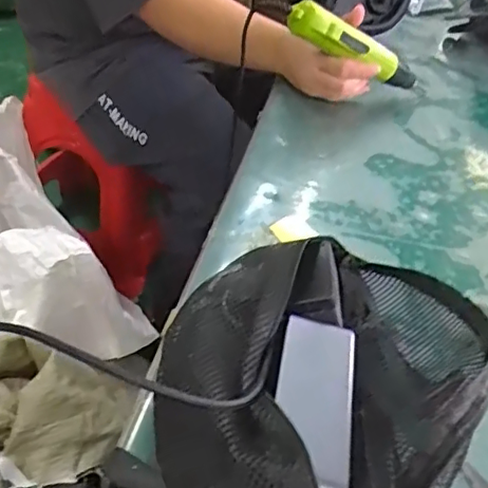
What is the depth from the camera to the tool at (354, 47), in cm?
75.9
